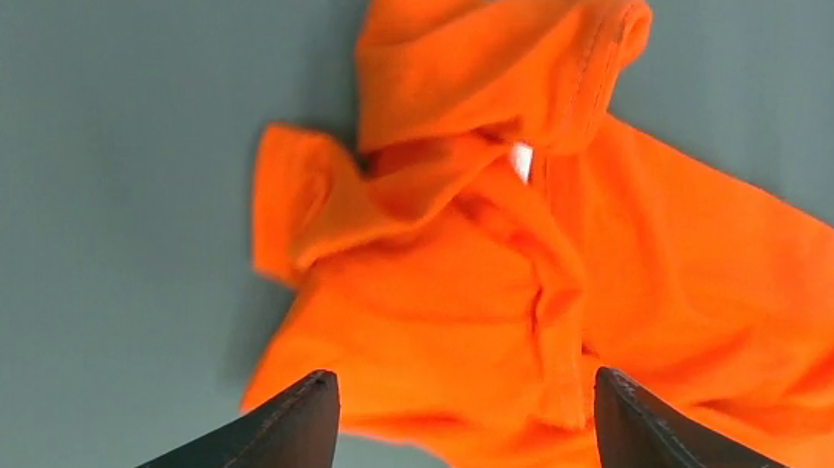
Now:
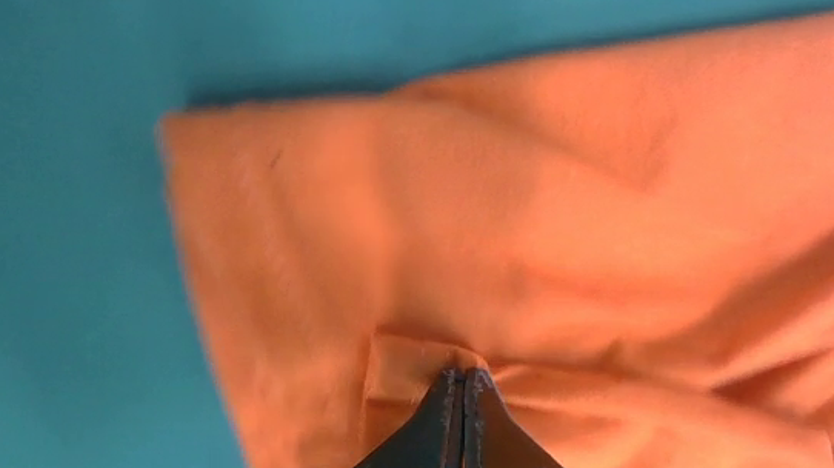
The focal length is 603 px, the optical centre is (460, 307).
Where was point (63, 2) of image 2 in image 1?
out of view
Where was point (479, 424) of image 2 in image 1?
on the gripper
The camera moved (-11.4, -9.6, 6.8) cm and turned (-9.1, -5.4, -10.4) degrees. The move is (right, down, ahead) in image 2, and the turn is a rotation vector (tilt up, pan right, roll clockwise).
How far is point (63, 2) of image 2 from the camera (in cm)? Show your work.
Same point in image 1: out of view, so can't triangulate
Depth by eye ≈ 10.9 cm
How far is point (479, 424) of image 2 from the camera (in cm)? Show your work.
Same point in image 1: it moves with the camera, so can't triangulate
Depth by eye ≈ 10.6 cm
